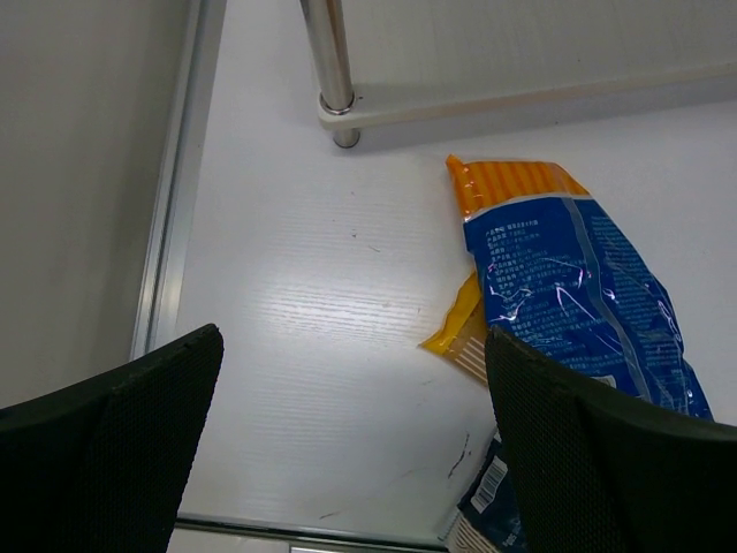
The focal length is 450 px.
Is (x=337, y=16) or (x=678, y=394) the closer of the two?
(x=337, y=16)

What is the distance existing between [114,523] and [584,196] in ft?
1.271

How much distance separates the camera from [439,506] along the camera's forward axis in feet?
1.248

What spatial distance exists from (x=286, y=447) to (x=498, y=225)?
0.852ft

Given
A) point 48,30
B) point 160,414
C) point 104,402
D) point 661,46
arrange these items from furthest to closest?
point 661,46 > point 48,30 > point 160,414 > point 104,402

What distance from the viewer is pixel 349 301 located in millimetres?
410

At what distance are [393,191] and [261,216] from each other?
0.126 m

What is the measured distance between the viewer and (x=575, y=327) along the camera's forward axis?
1.109ft

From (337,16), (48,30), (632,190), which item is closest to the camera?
(337,16)

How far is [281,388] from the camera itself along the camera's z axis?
0.400m

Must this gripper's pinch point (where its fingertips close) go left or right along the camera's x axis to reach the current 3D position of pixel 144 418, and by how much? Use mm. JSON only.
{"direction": "left", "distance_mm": 44}

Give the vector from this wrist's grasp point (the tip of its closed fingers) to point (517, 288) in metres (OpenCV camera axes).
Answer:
(0.120, -0.011, 0.197)

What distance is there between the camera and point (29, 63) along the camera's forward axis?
0.323 metres

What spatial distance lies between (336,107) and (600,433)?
0.339 metres

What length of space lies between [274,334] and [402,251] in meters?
0.138

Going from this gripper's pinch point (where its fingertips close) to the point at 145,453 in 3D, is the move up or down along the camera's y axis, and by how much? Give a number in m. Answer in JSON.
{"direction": "down", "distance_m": 0.022}

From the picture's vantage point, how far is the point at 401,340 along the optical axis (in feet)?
1.323

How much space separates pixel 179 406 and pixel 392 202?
1.093 feet

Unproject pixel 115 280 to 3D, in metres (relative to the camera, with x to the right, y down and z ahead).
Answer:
(-0.238, 0.000, 0.423)

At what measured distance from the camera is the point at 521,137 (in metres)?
0.429

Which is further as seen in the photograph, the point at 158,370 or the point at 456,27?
the point at 456,27

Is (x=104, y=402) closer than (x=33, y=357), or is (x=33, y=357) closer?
(x=104, y=402)

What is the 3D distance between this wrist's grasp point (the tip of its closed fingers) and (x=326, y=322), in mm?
262

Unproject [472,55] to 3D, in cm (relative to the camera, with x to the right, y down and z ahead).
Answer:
(8.6, -18.6, 37.1)

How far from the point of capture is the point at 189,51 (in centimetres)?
46.3

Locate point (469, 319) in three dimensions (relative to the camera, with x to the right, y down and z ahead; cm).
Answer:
(8.5, 3.3, 38.3)

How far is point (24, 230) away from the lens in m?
0.332
